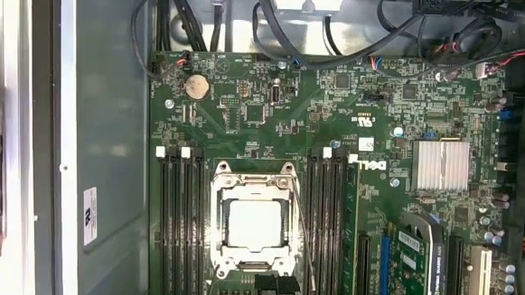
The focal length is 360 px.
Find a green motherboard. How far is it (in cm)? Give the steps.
Position in the image: (343, 140)
Endpoints: (149, 199), (501, 209)
Span in the image = sqrt((501 - 149)^2 + (209 - 199)^2) = 352 px
Real span ≈ 31.1 cm
Depth = focal length * real span / span in the image = 360 * 31.1 / 352 = 31.8 cm
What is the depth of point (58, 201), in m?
0.16
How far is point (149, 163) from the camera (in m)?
0.31
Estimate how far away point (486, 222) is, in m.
0.32
